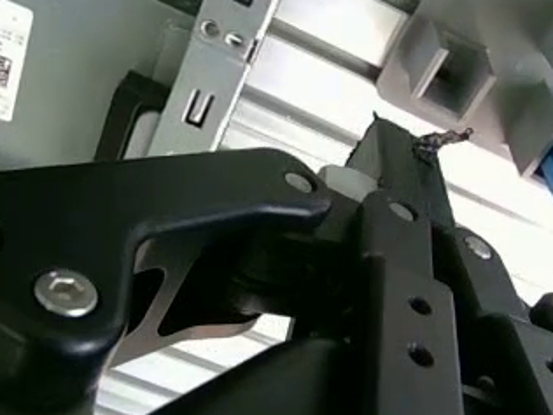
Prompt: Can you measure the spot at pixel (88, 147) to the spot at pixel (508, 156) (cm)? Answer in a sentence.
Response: A string stretched from the spot at pixel (88, 147) to the spot at pixel (508, 156) would measure 23.8 cm.

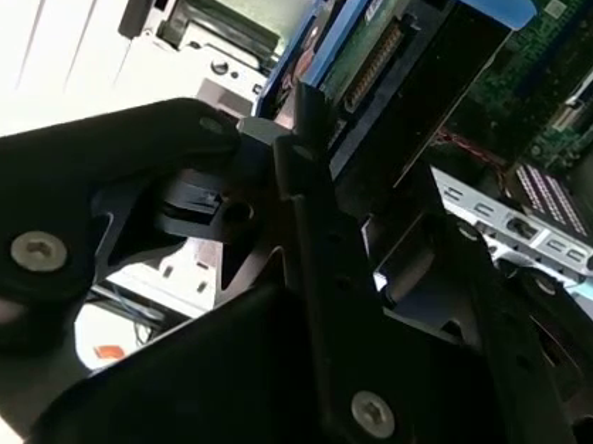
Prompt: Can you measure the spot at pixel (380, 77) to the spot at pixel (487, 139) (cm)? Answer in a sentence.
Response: A string stretched from the spot at pixel (380, 77) to the spot at pixel (487, 139) would measure 24.0 cm.

